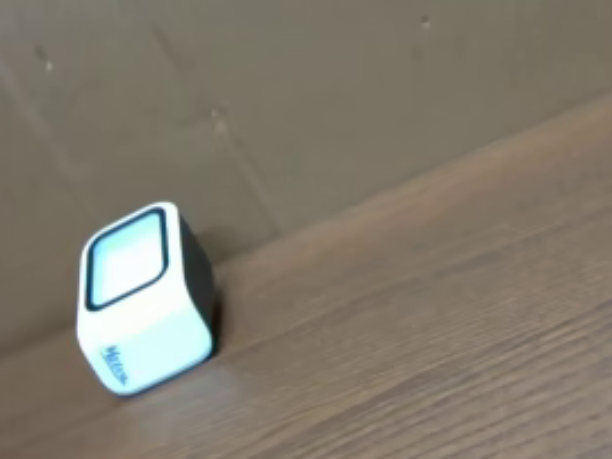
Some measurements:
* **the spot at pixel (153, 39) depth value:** 0.615 meters
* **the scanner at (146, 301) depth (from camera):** 0.542 meters
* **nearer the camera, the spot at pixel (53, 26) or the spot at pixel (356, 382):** the spot at pixel (356, 382)
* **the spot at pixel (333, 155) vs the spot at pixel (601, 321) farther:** the spot at pixel (333, 155)
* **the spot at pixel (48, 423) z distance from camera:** 0.593 meters
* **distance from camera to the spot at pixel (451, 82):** 0.609 meters
